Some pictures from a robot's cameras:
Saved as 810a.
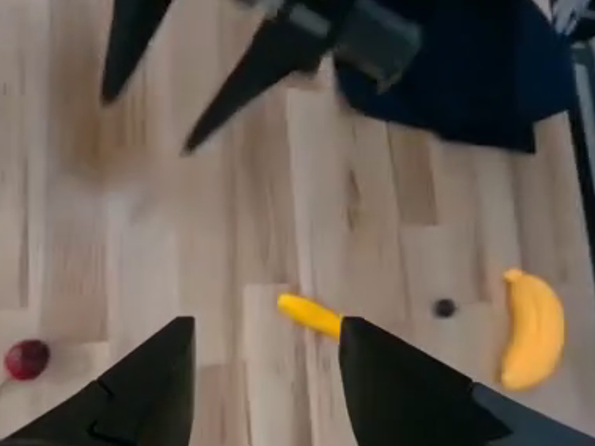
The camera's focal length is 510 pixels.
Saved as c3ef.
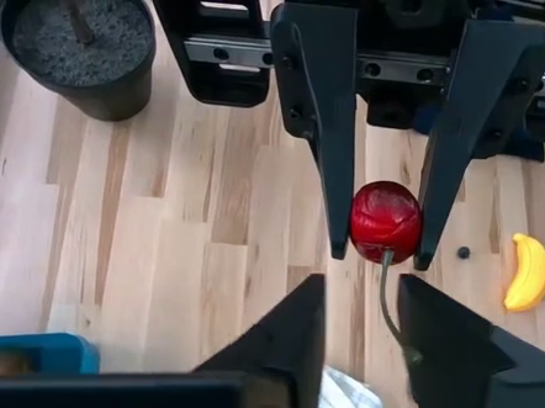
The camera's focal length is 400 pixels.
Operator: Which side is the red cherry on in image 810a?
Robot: Left
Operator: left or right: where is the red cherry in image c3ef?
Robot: Right
